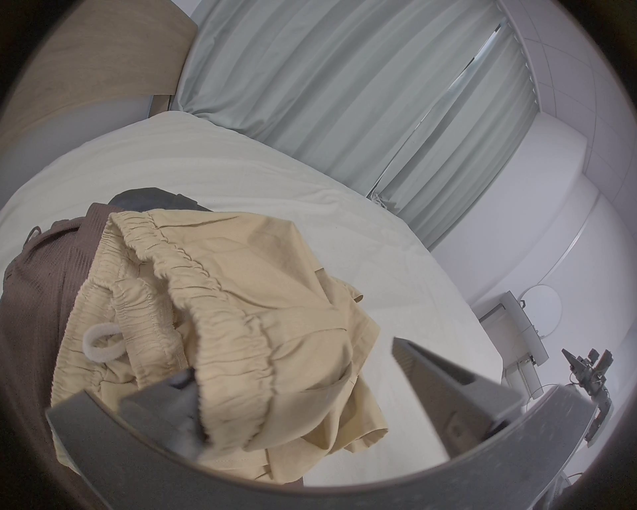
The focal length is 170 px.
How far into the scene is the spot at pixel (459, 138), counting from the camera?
0.984m
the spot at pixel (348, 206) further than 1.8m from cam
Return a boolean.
False
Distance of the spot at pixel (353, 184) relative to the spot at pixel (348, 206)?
0.560m
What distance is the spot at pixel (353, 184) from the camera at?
1.219m
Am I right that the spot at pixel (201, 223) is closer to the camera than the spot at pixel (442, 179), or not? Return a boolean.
True
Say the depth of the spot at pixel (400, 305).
0.394m
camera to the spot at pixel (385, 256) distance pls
0.564m
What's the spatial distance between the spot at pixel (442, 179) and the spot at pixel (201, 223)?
1.844m
